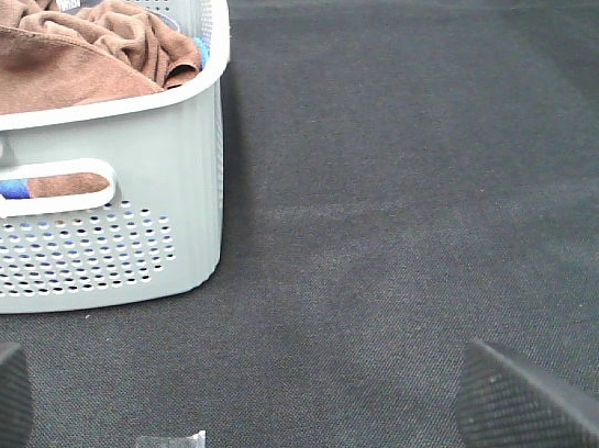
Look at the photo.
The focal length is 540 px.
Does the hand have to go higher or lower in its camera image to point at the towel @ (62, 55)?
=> up
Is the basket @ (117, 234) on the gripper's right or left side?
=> left
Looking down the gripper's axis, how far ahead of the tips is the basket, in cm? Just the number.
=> 22.2
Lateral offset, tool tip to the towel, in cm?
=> left by 14.8
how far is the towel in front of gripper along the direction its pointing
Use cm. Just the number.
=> 38.3
